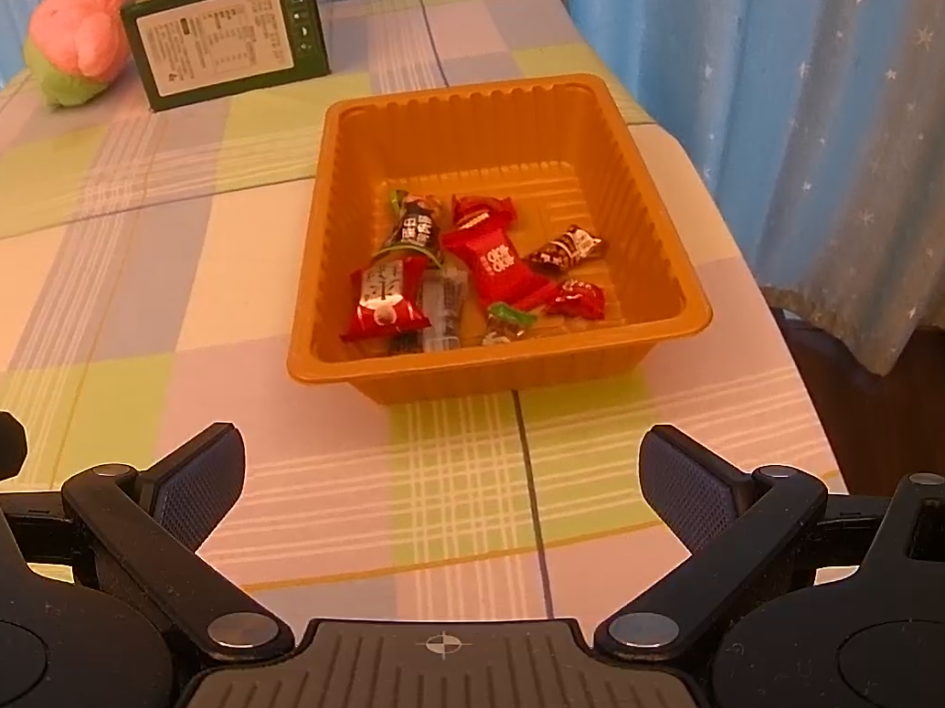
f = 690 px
In terms of the image's left and right, which way does the orange tray at (553, 146) go to reach the green box at (238, 26)?
A: left
B: right
A: left
Would the orange tray at (553, 146) be narrow enough to fit between fingers spread 100 millimeters apart?
A: Yes
B: No
B: No
With the green box at (238, 26) as the fixed target, is the orange tray at (553, 146) moved down or up in the image?
A: down
B: up
B: up
